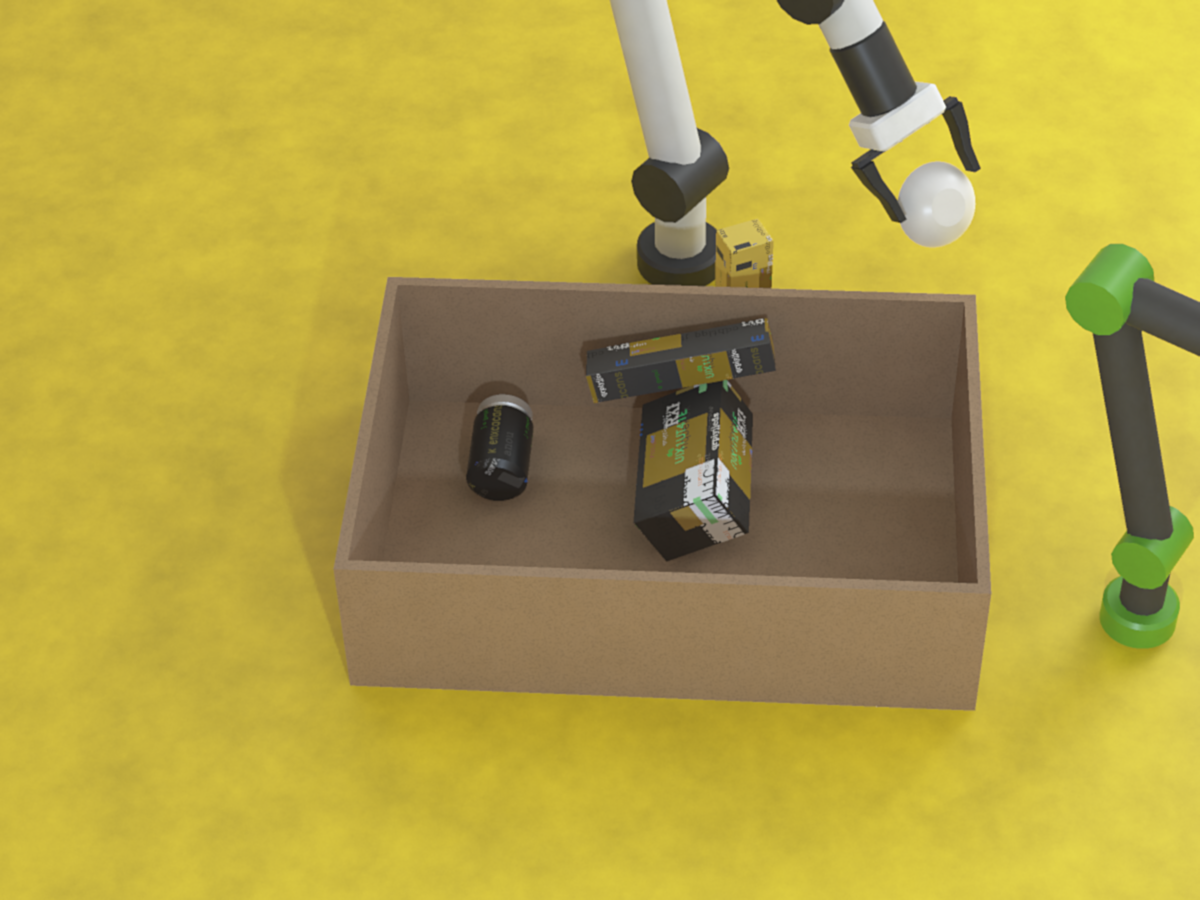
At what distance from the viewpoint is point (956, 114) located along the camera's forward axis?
2529mm

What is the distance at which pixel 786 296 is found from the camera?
258.8 centimetres

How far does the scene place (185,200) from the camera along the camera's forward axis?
2974 millimetres

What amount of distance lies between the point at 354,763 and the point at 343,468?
386 mm

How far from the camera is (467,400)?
272.6 cm

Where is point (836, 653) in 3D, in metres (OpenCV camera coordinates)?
(0.221, 0.190, 2.383)

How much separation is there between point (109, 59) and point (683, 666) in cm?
123.0

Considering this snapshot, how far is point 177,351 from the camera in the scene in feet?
9.174

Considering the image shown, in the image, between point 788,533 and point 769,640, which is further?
point 788,533

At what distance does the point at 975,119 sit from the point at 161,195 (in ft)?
3.176

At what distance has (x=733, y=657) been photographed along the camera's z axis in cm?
239.7

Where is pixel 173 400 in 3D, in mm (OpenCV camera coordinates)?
(-458, -53, 2743)

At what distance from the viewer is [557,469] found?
8.717ft

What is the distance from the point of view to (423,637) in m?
2.406

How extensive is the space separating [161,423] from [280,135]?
1.607 ft

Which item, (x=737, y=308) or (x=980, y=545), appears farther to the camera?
(x=737, y=308)

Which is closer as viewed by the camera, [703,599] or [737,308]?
[703,599]
